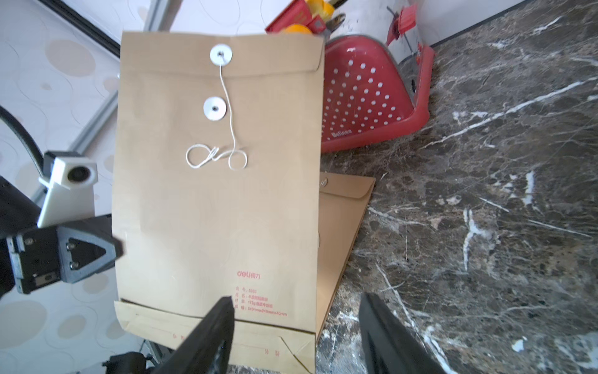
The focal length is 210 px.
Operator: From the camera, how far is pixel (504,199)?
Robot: 24.6 centimeters.
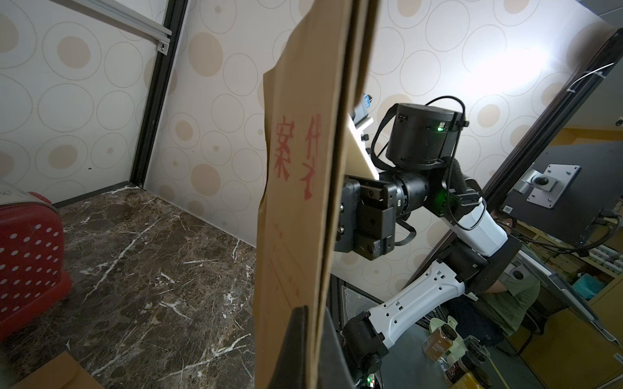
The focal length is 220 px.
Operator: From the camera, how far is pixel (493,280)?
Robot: 41.4 centimeters.
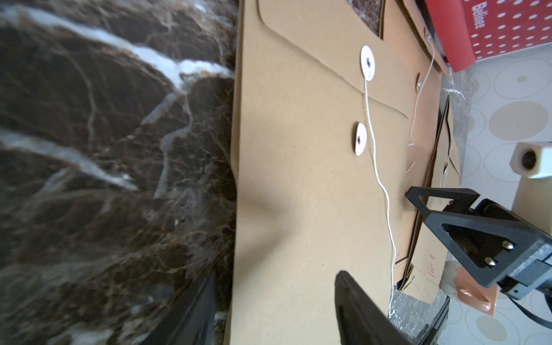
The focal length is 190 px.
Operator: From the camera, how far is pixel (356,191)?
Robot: 17.1 centimeters.
